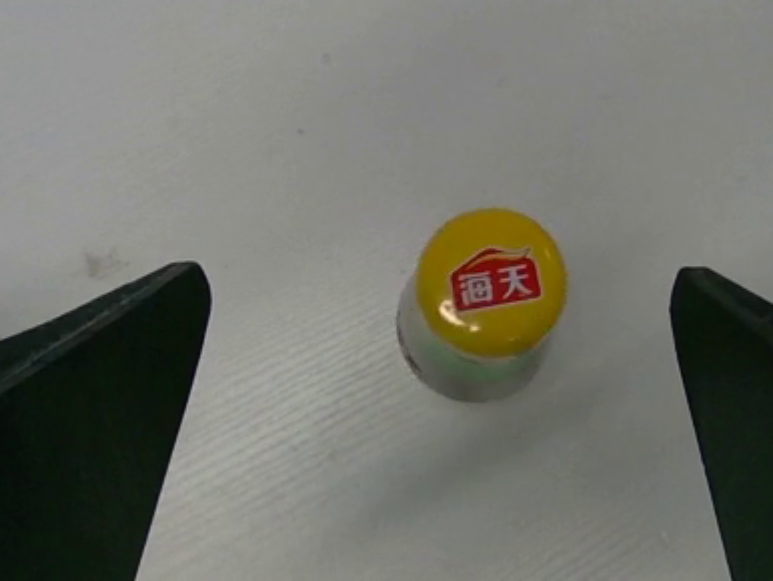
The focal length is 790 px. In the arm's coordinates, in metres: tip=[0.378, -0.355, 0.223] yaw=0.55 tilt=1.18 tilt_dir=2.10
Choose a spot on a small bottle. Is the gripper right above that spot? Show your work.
Small bottle: pixel (491, 281)
Going straight down, the gripper lands at: (437, 297)
Offset right in the image: about 0.012 m
Offset up in the image: about 0.003 m
Image right, in the arm's axes = (cos(yaw), sin(yaw)) = (cos(0.55), sin(0.55)) = (0.853, 0.523)
Image up, in the arm's axes = (-sin(yaw), cos(yaw)) = (-0.523, 0.853)
Move = offset right * image right + offset up * image up = 0.012 * (0.853, 0.523) + 0.003 * (-0.523, 0.853) = (0.009, 0.009) m
Target = tip + move = (0.378, -0.355) + (0.009, 0.009) = (0.387, -0.346) m
Distance to move = sqrt(0.009^2 + 0.009^2) = 0.013 m
Lined up (within 0.02 m)? 0.013 < 0.02, so yes
